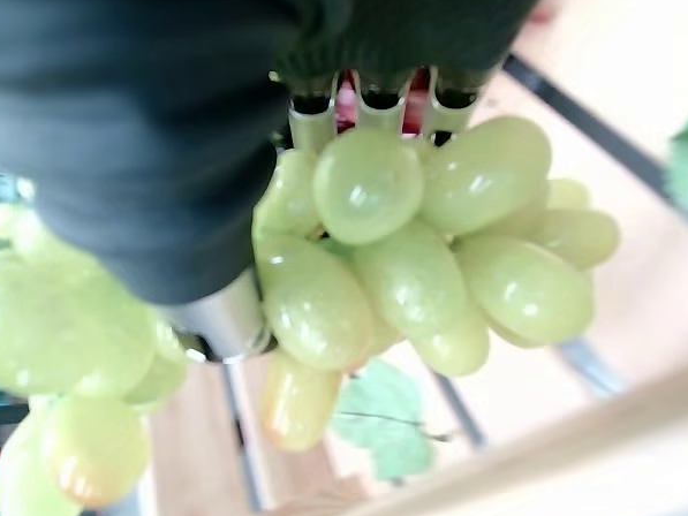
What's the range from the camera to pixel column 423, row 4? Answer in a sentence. From where the picture was taken, pixel column 423, row 4 is about 6.4 cm away.
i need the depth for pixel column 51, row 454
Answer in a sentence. The depth of pixel column 51, row 454 is 9.5 cm.
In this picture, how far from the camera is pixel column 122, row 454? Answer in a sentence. Looking through the camera, pixel column 122, row 454 is about 10.5 cm away.
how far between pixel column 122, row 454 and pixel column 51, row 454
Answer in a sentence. The real-world distance between pixel column 122, row 454 and pixel column 51, row 454 is approximately 1.8 cm.
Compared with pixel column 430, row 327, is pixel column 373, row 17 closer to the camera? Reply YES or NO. YES.
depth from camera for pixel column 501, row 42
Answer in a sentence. The scene depth at pixel column 501, row 42 is 7.9 cm.
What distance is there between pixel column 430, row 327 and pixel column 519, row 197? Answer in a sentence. The segment joining pixel column 430, row 327 and pixel column 519, row 197 has a length of 4.5 cm.
